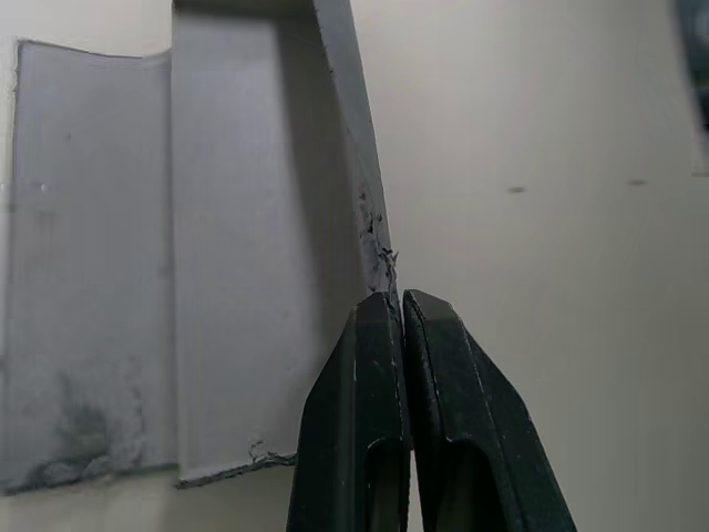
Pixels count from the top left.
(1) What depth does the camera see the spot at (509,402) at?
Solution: 64 mm
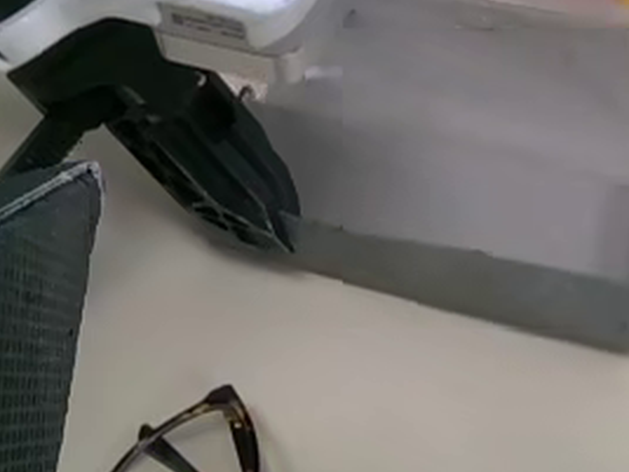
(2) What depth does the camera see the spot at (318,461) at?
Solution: 262 mm
